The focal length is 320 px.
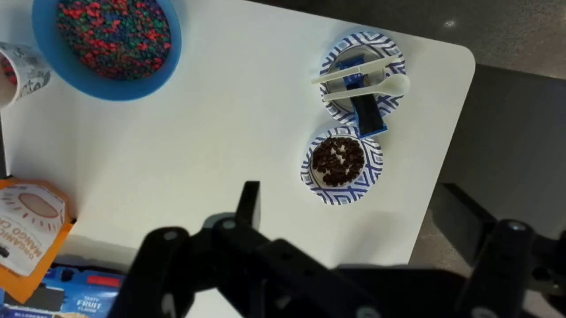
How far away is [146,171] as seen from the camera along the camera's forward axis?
55.4cm

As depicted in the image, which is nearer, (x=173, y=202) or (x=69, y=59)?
(x=69, y=59)

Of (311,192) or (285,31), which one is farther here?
(311,192)

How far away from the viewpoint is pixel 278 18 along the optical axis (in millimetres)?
501

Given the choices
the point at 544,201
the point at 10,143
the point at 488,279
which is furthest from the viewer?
the point at 544,201

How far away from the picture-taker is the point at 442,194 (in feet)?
0.496

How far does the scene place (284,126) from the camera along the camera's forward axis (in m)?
0.564

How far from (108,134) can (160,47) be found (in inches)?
6.55

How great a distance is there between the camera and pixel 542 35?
4.505ft

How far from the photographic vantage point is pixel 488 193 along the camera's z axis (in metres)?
0.750

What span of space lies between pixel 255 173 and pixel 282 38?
23.3cm

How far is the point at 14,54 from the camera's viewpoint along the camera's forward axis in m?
0.403

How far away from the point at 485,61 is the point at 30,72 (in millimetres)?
1555

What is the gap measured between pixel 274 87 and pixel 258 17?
0.109 m

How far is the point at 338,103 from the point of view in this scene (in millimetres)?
554

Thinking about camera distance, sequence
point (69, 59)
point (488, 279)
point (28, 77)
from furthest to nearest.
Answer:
point (69, 59), point (28, 77), point (488, 279)

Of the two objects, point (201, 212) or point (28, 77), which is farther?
point (201, 212)

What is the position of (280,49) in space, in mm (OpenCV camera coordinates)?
(-8, -177, 517)

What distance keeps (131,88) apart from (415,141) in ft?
1.636

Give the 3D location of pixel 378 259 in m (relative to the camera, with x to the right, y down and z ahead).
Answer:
(0.202, 0.216, 0.703)

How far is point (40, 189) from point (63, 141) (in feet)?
0.286

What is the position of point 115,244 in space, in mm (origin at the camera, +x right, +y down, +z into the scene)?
(-309, 155, 593)

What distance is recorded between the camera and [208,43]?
498mm
